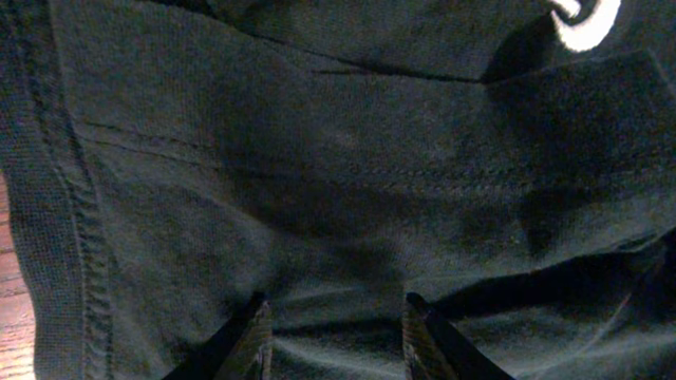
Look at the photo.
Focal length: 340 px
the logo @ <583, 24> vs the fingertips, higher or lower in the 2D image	higher
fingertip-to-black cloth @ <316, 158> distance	4 centimetres
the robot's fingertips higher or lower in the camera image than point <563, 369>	higher
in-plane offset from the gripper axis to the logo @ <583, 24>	right by 6 centimetres, up by 7 centimetres
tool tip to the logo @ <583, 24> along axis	2 centimetres
